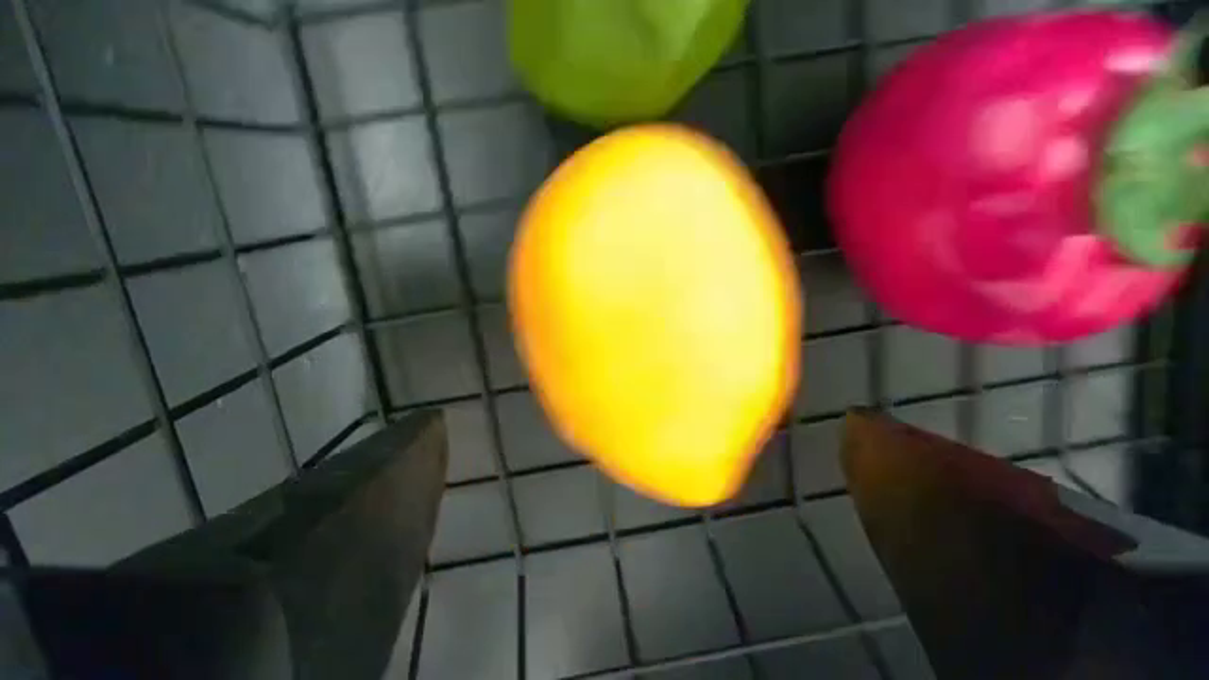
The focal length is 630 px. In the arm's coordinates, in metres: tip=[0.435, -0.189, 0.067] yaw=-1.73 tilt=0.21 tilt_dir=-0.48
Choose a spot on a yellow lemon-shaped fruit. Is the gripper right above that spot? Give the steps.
Yellow lemon-shaped fruit: pixel (652, 312)
Spot straight below the gripper: (647, 416)
Error right in the image: about 0.001 m
Error up in the image: about 0.021 m
Image right, in the arm's axes = (cos(yaw), sin(yaw)) = (cos(-1.73), sin(-1.73)) = (-0.159, -0.987)
Image up, in the arm's axes = (-sin(yaw), cos(yaw)) = (0.987, -0.159)
Move = error right * image right + error up * image up = 0.001 * (-0.159, -0.987) + 0.021 * (0.987, -0.159) = (0.021, -0.004) m
New position = tip + move = (0.435, -0.189) + (0.021, -0.004) = (0.456, -0.193) m
Length of the move = sqrt(0.021^2 + (-0.004)^2) = 0.021 m
Lined up (within 0.02 m)? 0.021 >= 0.02, so no
